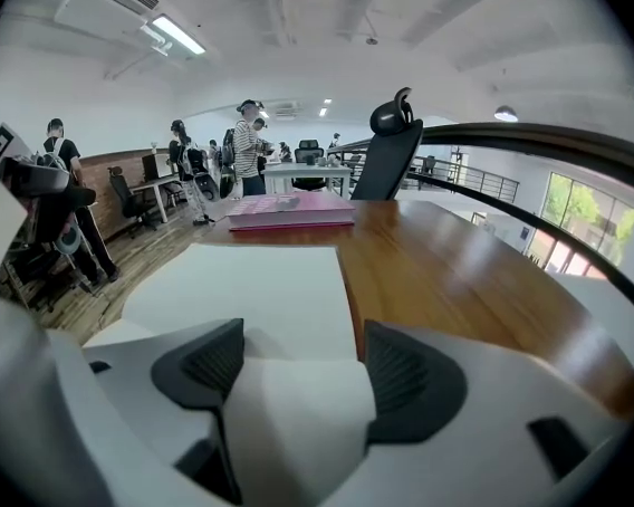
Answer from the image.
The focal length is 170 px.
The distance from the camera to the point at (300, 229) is 0.293 m.
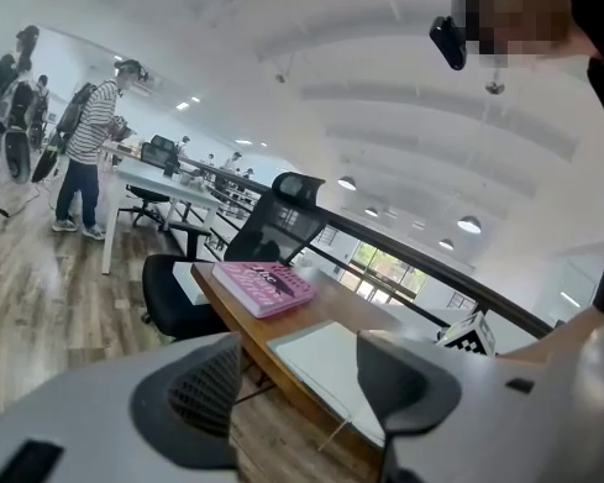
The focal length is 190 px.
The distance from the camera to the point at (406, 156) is 4.026 m.
